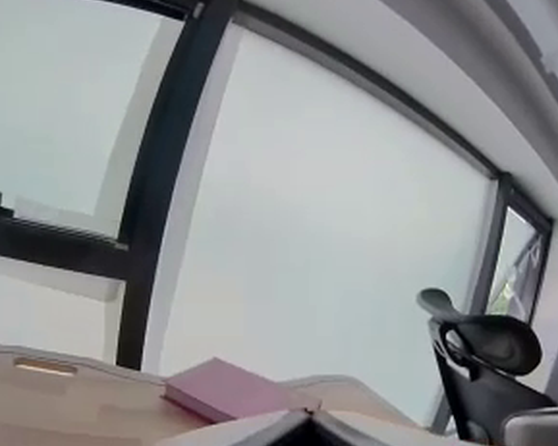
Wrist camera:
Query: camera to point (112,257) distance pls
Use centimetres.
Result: 73.6 centimetres
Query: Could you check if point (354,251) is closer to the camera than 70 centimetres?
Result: No
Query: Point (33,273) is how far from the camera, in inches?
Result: 27.4 inches
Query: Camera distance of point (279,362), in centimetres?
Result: 101.6 centimetres
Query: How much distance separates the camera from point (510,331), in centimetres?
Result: 41.3 centimetres
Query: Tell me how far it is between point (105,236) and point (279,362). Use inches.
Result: 29.0 inches
